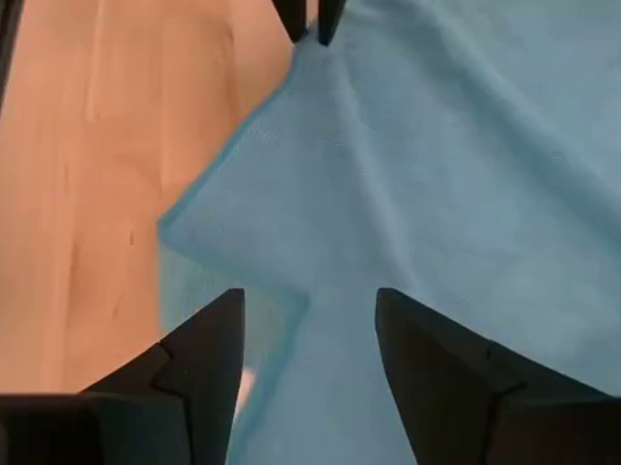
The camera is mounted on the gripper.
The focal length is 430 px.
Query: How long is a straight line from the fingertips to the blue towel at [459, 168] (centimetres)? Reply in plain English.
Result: 14.2 cm from the fingertips.
